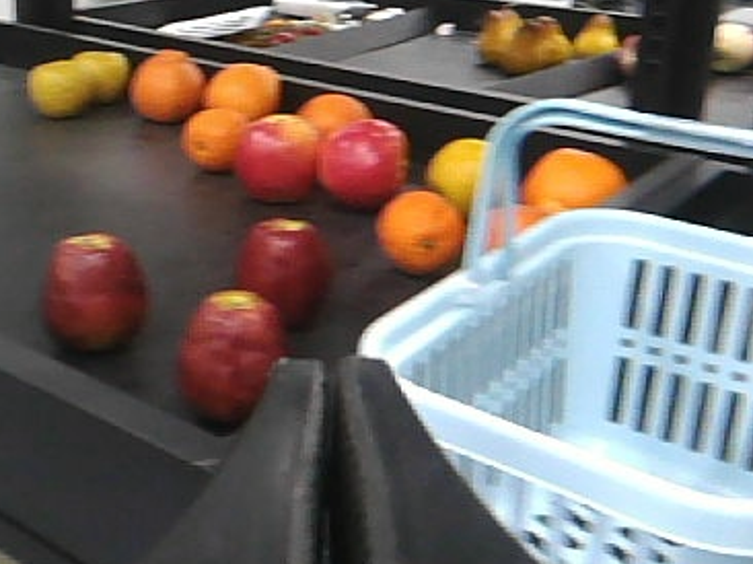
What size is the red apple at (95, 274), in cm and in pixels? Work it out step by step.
Real size ≈ 8.1 cm
Opposite edges: (95, 233), (95, 348)
Size in the image = 348 - 233 = 115 px
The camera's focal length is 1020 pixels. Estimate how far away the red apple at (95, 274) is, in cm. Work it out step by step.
Distance from the camera = focal length × real size / size in the image = 1020 × 8.1 / 115 = 71.8 cm
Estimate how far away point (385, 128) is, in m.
1.042
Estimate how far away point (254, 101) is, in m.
1.276
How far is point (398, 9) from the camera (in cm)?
212.5
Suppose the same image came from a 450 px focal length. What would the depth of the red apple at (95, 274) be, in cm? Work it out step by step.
Distance from the camera = focal length × real size / size in the image = 450 × 8.1 / 115 = 31.7 cm
